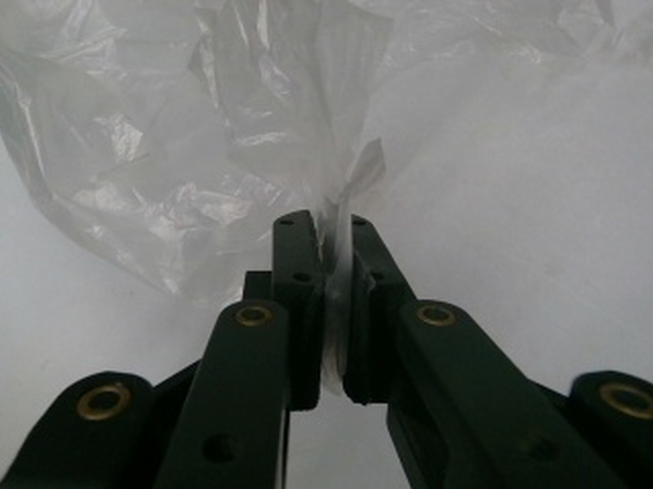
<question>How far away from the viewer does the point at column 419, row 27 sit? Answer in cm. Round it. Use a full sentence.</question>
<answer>The distance from the camera to the point at column 419, row 27 is 18 centimetres.</answer>
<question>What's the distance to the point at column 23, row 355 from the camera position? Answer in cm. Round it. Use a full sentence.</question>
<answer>From where the picture was taken, the point at column 23, row 355 is about 15 centimetres away.</answer>
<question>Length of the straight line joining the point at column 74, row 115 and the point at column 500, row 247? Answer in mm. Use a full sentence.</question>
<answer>The distance separating the point at column 74, row 115 and the point at column 500, row 247 is roughly 182 millimetres.</answer>
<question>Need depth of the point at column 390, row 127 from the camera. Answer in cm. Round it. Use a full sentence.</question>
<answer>In this image, the depth of the point at column 390, row 127 is roughly 17 centimetres.</answer>
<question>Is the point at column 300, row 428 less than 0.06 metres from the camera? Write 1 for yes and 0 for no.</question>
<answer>0</answer>
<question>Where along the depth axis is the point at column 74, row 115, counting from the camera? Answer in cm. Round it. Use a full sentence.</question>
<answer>The point at column 74, row 115 lies at roughly 19 centimetres from the camera.</answer>
